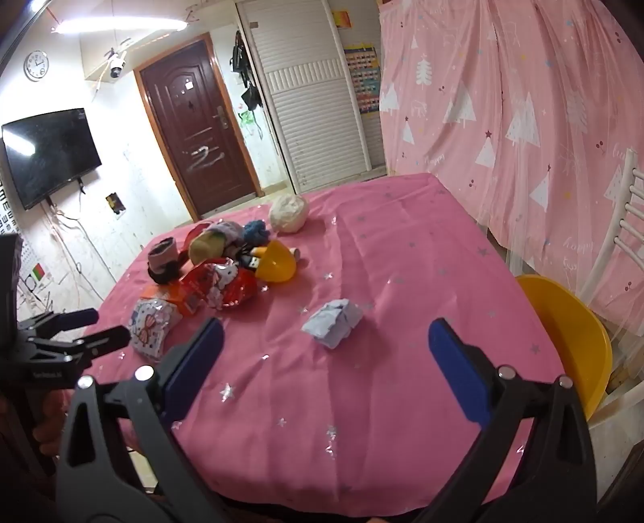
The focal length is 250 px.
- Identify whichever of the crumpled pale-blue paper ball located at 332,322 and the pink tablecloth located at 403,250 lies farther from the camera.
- The pink tablecloth.
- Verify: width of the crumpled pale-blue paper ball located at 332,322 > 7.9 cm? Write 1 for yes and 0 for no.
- 0
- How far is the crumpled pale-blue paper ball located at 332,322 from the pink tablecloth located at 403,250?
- Approx. 118 mm.
